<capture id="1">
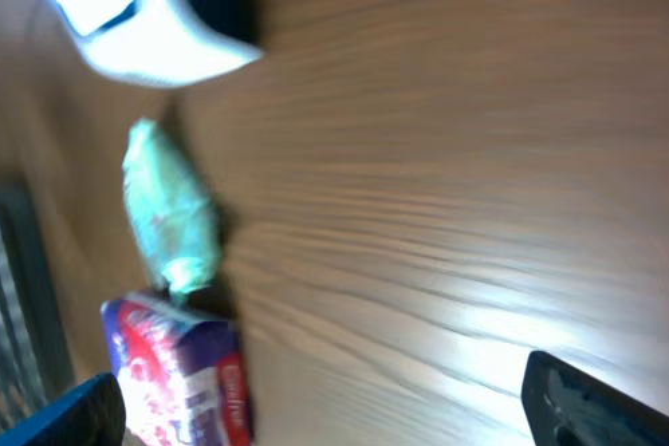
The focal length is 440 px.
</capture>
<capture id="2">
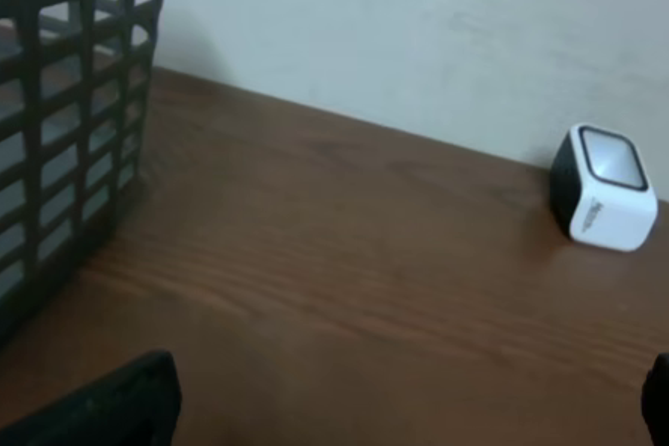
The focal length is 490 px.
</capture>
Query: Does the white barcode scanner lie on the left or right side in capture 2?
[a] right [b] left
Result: a
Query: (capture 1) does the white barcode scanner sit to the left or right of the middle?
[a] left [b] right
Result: a
